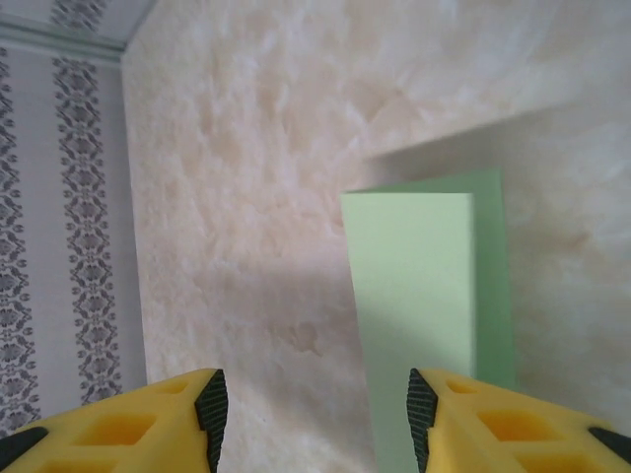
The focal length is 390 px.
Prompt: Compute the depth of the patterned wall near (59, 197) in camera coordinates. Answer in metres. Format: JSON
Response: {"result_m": 0.697}

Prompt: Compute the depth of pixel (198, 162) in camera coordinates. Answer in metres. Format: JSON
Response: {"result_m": 0.473}

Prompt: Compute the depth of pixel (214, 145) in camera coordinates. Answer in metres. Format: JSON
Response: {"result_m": 0.438}

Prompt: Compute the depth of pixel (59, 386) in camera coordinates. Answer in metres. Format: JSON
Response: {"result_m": 0.691}

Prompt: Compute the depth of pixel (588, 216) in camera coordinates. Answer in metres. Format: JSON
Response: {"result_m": 0.165}

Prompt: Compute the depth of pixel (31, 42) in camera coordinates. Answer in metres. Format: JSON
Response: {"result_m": 0.666}

